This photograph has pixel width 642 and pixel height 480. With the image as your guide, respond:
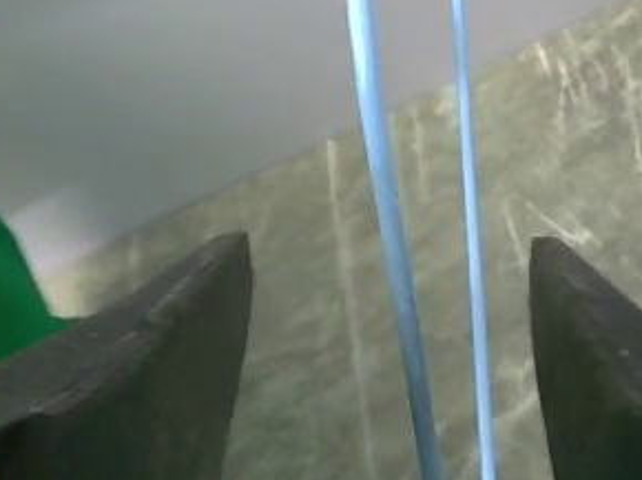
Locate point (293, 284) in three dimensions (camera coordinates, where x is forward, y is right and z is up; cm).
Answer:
(58.7, -1.7, -2.8)

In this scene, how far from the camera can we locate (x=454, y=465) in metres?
0.52

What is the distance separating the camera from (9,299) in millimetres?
483

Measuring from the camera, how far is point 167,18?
0.47 metres

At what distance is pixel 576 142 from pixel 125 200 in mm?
307

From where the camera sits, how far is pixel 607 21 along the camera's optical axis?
0.59 metres

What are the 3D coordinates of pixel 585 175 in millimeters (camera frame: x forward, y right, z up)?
(557, 174, 42)

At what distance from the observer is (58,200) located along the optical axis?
0.58 meters

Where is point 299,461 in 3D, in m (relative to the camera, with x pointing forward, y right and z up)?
(0.548, -0.011, -0.133)

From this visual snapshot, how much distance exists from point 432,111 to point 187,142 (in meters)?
0.17

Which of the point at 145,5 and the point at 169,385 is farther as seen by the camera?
the point at 145,5

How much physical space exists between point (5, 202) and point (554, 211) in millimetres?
346

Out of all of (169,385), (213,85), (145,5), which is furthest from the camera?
(213,85)

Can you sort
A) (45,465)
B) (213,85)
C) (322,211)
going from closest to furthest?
(45,465)
(213,85)
(322,211)

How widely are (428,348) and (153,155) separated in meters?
0.21

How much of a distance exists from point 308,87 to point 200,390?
455 millimetres

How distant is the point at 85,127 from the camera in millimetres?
524

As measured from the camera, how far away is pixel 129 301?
0.12 metres

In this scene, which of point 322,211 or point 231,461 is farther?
point 322,211

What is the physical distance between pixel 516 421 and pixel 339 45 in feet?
0.83

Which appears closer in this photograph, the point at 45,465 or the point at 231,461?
the point at 45,465

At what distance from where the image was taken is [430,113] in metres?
0.60

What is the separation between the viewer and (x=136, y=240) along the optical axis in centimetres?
63.3
